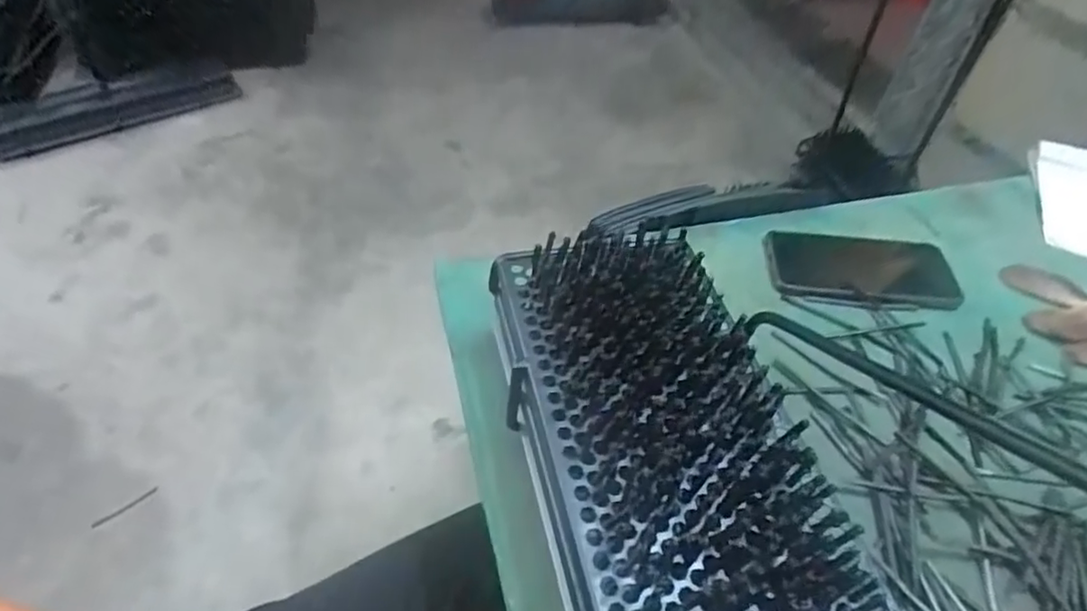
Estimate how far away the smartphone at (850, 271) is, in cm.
56.7
